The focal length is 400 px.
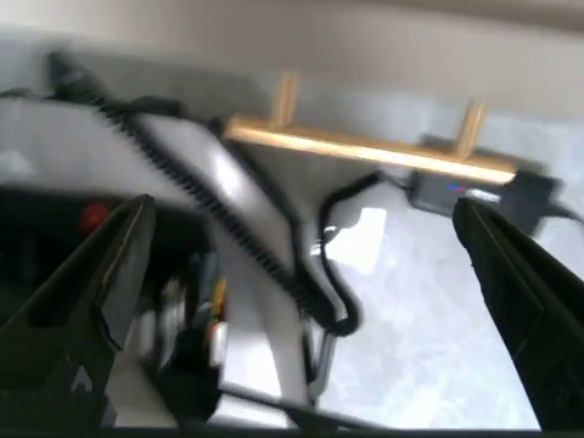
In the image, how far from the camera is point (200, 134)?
0.427 metres

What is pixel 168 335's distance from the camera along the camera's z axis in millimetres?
522

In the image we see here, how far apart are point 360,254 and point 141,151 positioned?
459 millimetres

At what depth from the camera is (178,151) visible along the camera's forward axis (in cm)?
42.3

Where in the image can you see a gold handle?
(371, 145)

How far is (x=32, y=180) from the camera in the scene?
47.5cm

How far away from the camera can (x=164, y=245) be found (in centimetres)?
49.6

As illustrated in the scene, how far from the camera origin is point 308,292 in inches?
19.10

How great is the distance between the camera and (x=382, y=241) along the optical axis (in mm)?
727

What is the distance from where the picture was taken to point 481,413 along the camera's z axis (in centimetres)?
85.9

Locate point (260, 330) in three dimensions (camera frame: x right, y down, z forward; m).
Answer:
(-0.037, 0.133, 0.475)

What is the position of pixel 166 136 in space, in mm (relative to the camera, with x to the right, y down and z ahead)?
(-135, -88, 422)

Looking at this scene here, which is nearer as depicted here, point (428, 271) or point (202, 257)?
point (202, 257)

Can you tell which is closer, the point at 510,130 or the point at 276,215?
the point at 276,215

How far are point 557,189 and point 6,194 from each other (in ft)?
2.601

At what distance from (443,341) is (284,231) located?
507mm

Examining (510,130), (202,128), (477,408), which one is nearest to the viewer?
(202,128)

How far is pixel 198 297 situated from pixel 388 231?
35.8 cm
